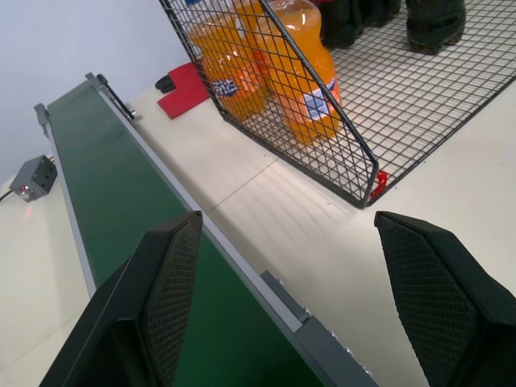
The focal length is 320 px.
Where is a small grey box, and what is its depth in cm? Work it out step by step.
Position in the image: (31, 176)
Endpoints: (22, 198), (48, 159)
Apparent size = sqrt((48 - 22)^2 + (198 - 159)^2) = 47 px
Physical size: about 7.7 cm
Depth = focal length * physical size / apparent size = 320 * 7.7 / 47 = 52.4 cm
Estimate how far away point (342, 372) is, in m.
0.126
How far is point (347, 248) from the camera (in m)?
0.248
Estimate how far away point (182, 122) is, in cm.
46.8
